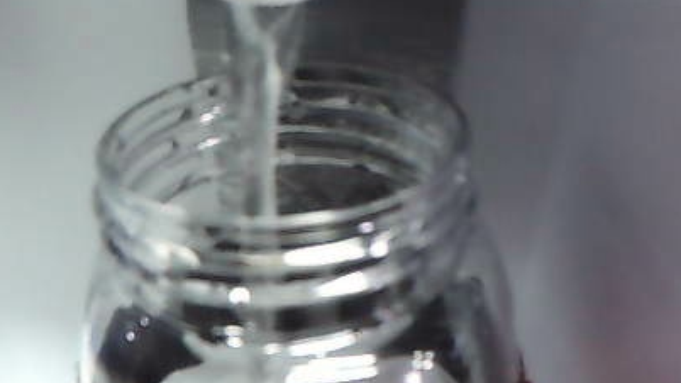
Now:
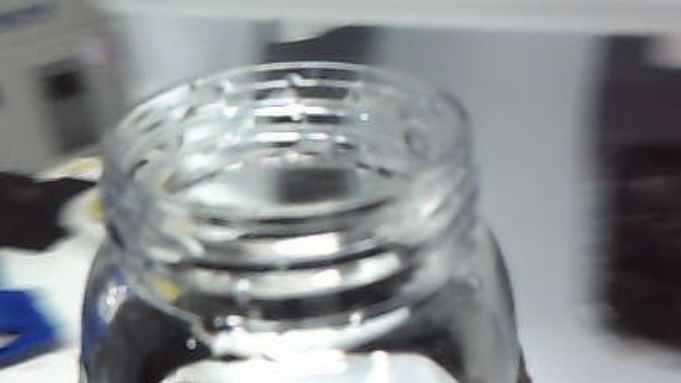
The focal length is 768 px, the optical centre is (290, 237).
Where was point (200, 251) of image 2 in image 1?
moved
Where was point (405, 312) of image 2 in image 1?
moved
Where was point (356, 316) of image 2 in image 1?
moved
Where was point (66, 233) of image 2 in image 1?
out of view
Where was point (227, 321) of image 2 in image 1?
moved
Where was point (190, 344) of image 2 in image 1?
moved
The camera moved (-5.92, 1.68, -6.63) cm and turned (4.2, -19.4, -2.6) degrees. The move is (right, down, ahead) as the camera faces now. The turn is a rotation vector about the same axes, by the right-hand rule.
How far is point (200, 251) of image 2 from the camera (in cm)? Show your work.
Match in image 1: it moved, so can't triangulate
Depth ≈ 8.3 cm
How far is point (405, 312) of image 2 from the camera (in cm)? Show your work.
Match in image 1: it moved, so can't triangulate
Depth ≈ 8.7 cm
